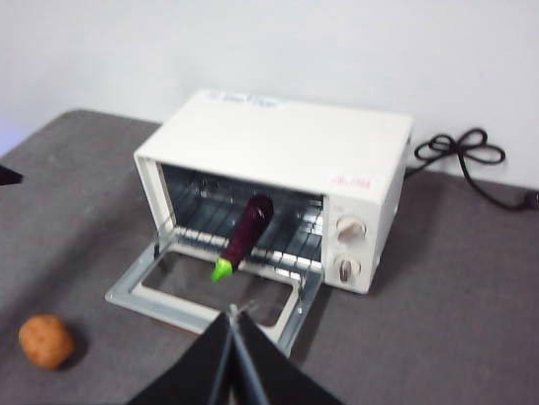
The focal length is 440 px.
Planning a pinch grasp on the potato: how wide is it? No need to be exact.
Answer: Looks like 8 centimeters.
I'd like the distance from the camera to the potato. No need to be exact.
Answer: I'd estimate 61 centimeters.
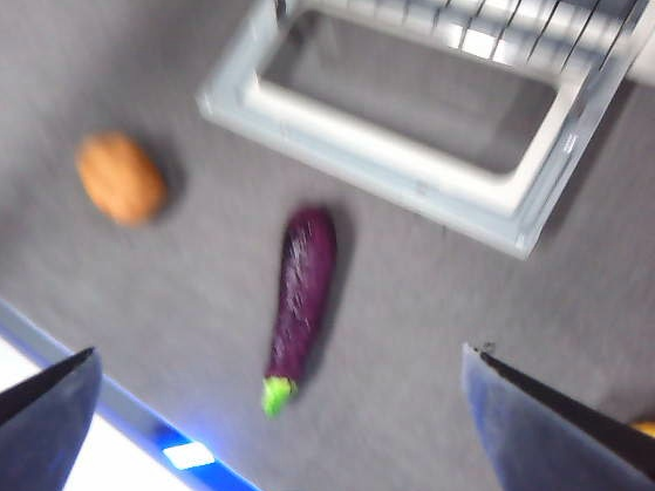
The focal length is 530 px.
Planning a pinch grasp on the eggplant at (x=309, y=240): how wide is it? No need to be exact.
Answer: Looks like 4 centimeters.
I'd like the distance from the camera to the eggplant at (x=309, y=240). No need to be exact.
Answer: I'd estimate 42 centimeters.
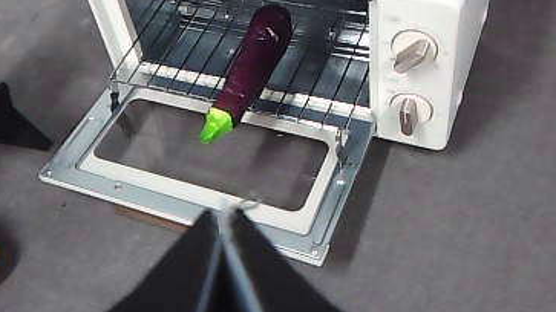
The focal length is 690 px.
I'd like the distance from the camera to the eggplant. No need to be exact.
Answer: I'd estimate 65 centimeters.
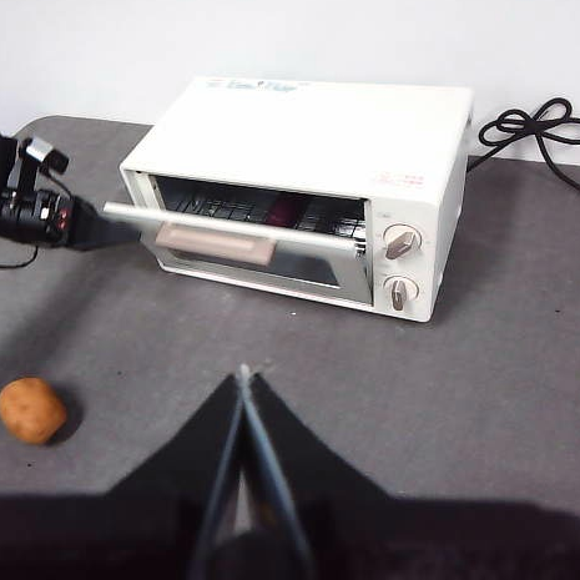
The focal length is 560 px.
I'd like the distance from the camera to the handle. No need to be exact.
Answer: I'd estimate 60 centimeters.
